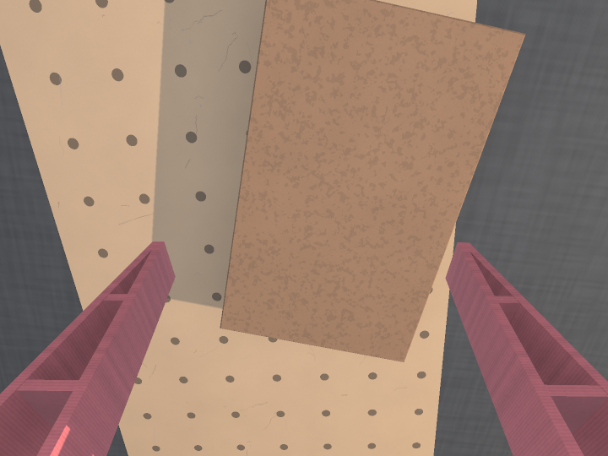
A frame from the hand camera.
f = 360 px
> What's the horizontal offset of the box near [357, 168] from the tool tip in this view? In centimeters, please. Digits only. Count right as positive.
2.6
> What's the horizontal offset of point [292, 225] from the tool tip in this view? In centimeters, please. Digits only. Use signs: + is right.
-1.0
> What's the horizontal offset of point [534, 73] from the tool tip in this view? In centimeters, please. Digits only. Count right as positive.
12.6
